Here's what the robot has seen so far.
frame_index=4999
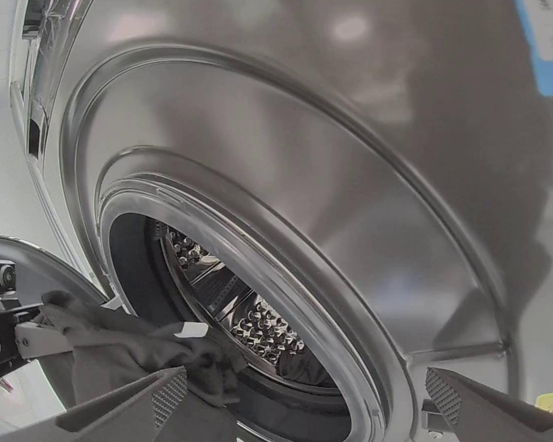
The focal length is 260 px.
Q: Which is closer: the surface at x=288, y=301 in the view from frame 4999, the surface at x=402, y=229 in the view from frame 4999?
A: surface at x=402, y=229 in the view from frame 4999
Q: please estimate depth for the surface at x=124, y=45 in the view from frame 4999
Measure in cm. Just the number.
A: 9.6
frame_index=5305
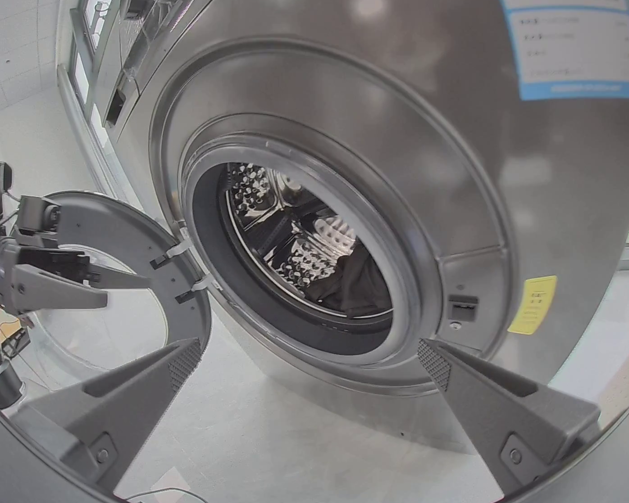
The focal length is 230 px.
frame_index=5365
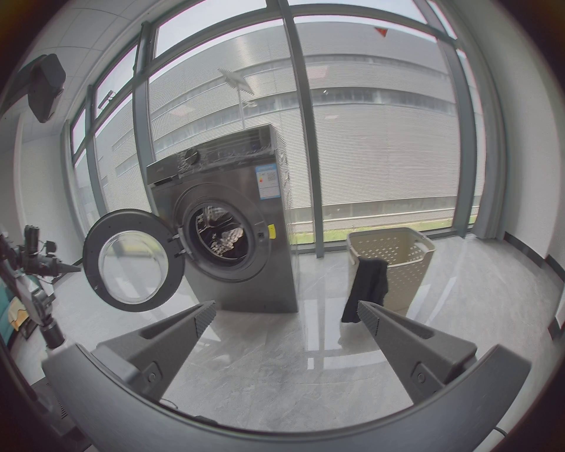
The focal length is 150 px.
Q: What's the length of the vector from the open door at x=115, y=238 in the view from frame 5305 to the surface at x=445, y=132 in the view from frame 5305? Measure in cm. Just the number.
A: 42.6
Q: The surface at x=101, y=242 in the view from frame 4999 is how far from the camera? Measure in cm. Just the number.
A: 24.0
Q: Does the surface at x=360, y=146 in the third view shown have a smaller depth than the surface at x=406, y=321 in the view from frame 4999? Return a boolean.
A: False
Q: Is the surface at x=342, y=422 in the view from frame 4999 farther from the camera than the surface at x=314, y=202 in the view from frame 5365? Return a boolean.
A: False
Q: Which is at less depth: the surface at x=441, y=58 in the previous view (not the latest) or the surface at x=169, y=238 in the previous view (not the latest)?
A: surface at x=441, y=58 in the previous view (not the latest)
